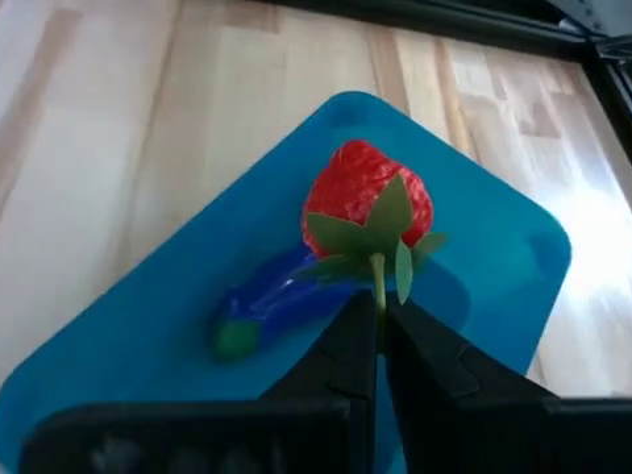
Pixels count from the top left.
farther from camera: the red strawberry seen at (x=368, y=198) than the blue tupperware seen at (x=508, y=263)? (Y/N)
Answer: N
